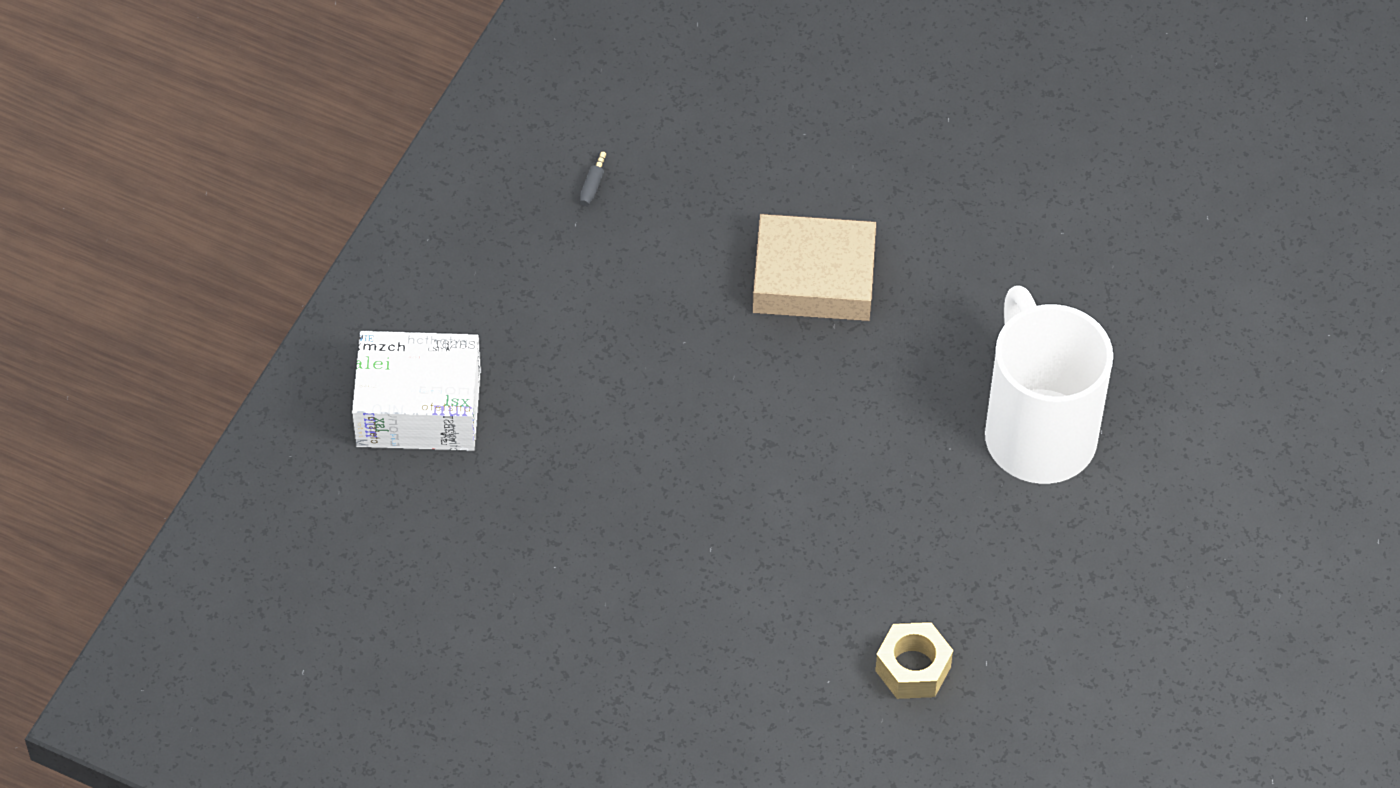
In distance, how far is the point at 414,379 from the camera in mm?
2290

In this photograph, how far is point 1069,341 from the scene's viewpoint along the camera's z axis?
2284mm

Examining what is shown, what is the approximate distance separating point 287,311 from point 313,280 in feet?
0.127

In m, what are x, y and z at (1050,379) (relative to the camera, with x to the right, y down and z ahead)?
(0.214, -0.009, 2.323)

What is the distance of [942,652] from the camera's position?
2.213 metres

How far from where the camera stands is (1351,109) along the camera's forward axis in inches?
96.84

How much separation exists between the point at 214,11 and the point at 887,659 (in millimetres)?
1461

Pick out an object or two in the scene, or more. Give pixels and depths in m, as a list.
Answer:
- mug [1046,390]: 2.333 m

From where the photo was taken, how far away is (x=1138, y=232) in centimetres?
240.4

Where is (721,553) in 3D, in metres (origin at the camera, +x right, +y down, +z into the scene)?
(0.013, 0.095, 2.272)

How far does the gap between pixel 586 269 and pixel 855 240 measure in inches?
6.68

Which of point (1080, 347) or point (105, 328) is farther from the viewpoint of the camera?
point (105, 328)

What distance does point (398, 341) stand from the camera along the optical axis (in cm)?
230.5

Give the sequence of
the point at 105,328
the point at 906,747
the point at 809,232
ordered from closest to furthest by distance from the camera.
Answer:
the point at 906,747
the point at 809,232
the point at 105,328

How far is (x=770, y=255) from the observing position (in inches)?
93.02

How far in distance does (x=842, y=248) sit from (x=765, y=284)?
2.19 inches

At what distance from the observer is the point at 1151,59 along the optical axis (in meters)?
2.481

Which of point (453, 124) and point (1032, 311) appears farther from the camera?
point (453, 124)
